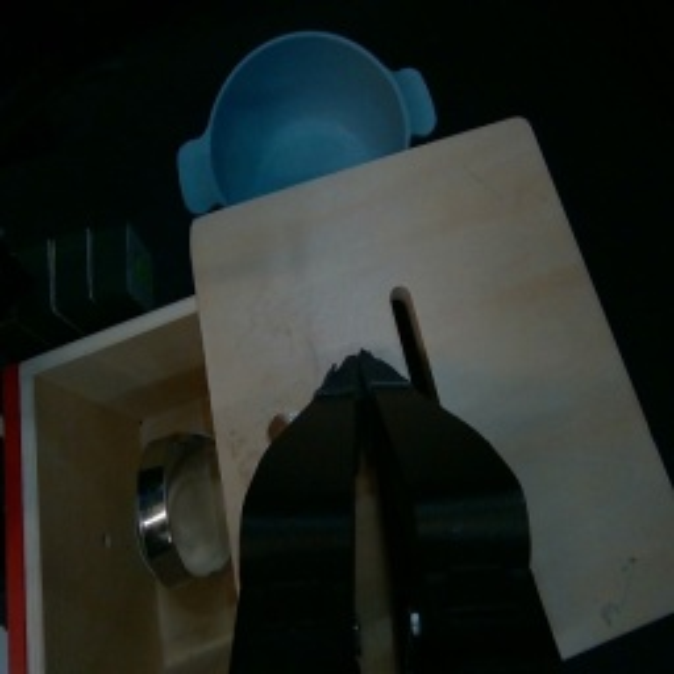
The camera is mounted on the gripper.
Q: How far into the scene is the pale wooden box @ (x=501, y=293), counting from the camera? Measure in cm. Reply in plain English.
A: About 14.9 cm from the camera.
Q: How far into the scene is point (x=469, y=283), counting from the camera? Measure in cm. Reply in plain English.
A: About 14.9 cm from the camera.
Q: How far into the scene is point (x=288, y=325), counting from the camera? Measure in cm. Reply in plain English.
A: About 14.5 cm from the camera.
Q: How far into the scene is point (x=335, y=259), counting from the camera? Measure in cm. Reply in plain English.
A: About 15.1 cm from the camera.
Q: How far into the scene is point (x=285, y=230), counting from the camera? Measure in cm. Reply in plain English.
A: About 15.3 cm from the camera.
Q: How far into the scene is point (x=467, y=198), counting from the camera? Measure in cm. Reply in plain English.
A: About 15.8 cm from the camera.
